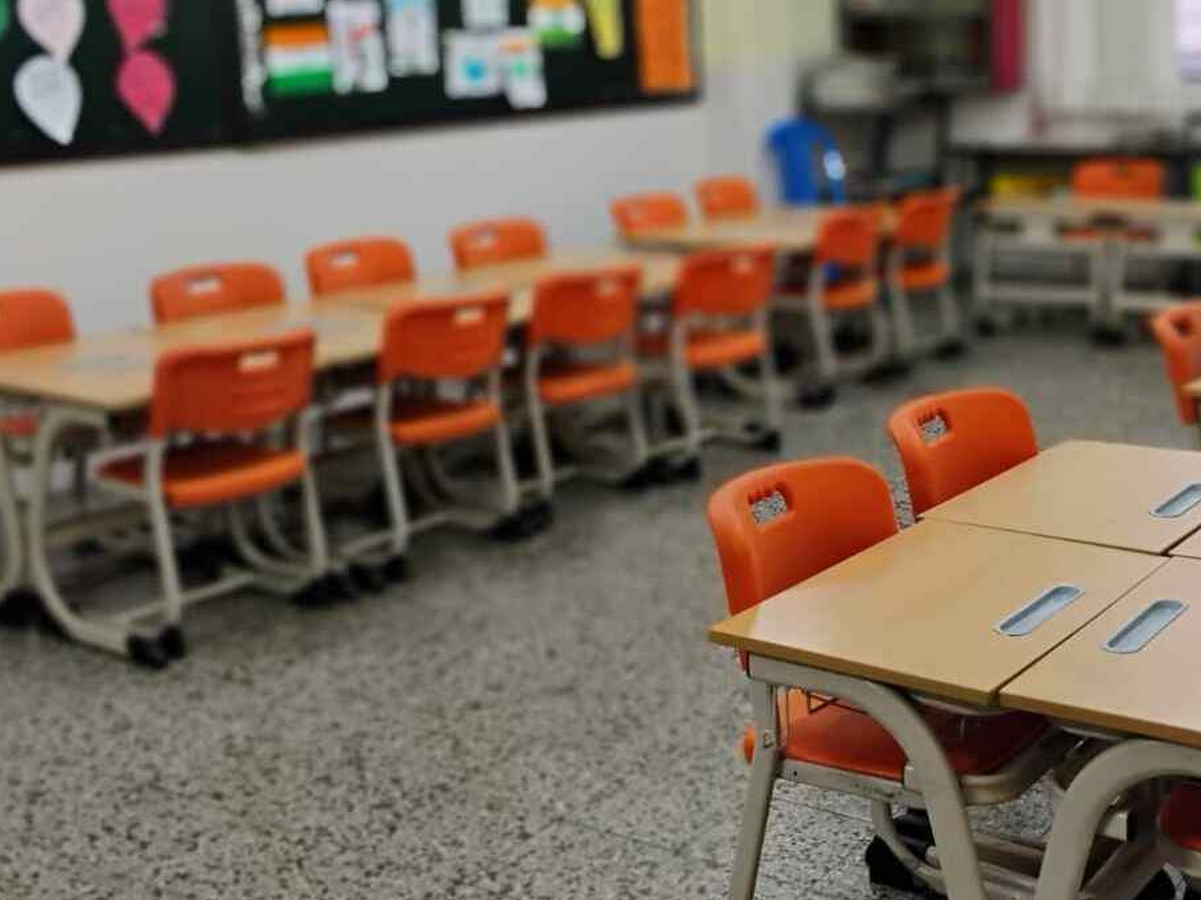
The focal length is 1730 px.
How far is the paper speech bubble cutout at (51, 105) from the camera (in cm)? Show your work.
Endpoints: (59, 57), (60, 145)
Real size ~ 29.8 cm
Size in pixels = sqrt((60 - 59)**2 + (145 - 57)**2) = 88 px
Distance = focal length * real size / size in pixels = 1730 * 29.8 / 88 = 585.8 cm
